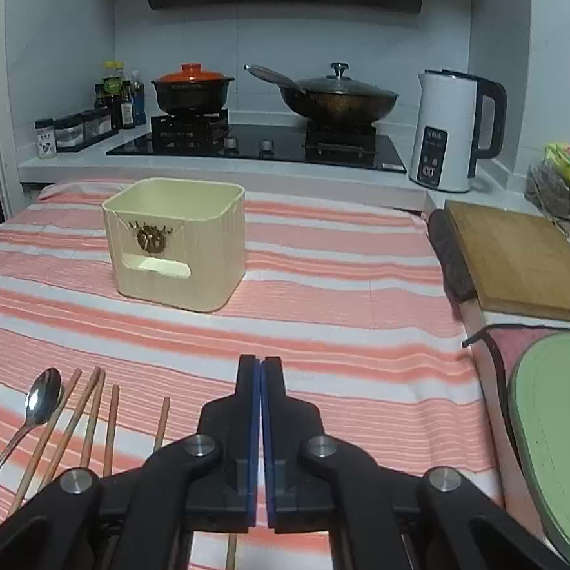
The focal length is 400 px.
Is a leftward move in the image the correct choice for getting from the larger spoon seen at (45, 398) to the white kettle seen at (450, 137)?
No

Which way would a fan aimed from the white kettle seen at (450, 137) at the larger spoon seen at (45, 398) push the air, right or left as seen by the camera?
Left

